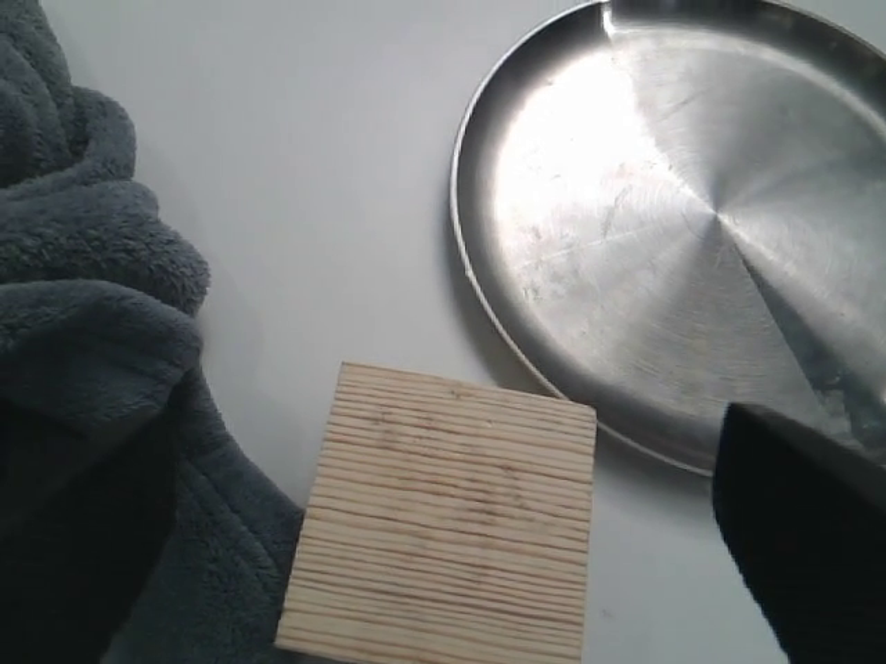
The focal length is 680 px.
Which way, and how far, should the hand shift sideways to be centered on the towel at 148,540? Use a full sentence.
The horizontal offset in the image from the tool tip to the towel at 148,540 is 4.9 cm to the left.
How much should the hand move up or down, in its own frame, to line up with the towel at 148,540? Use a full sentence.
From the hand camera's perspective, the towel at 148,540 is offset from the gripper centerline by 0.3 cm down.
